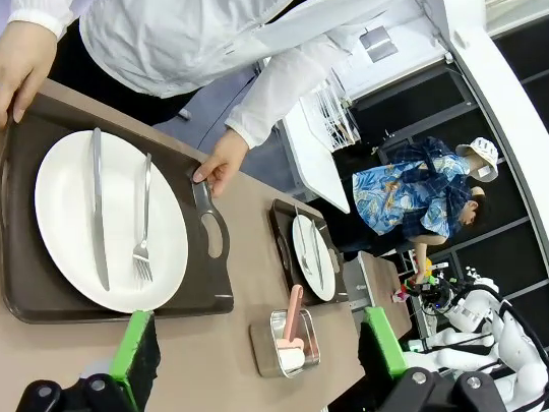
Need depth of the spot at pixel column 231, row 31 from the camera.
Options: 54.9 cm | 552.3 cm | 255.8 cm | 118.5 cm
54.9 cm
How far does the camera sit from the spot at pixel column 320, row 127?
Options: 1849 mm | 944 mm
1849 mm
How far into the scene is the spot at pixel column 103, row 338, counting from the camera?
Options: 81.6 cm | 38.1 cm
38.1 cm
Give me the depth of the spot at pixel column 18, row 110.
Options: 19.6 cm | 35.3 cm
35.3 cm
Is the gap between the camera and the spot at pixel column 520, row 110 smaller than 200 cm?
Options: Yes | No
No
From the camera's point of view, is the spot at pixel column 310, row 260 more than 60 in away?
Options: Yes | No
No
